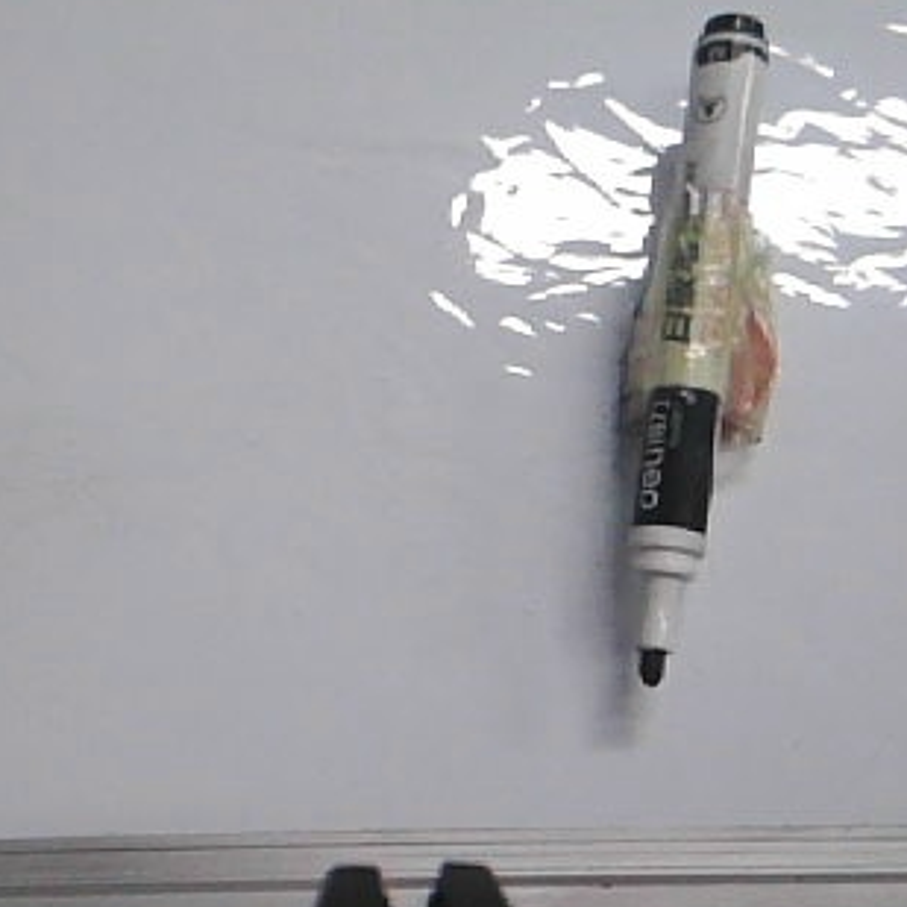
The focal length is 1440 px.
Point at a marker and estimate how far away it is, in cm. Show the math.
Pixel: (676, 359)
Edge pixels: (634, 340), (730, 355)
Size in the image = √((730 − 634)² + (355 − 340)²) = 97 px
Actual size ≈ 1.9 cm
Depth = focal length × actual size / size in the image = 1440 × 1.9 / 97 = 28.2 cm
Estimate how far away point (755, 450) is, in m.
0.30
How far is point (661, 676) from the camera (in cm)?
27.2
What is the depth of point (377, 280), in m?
0.30
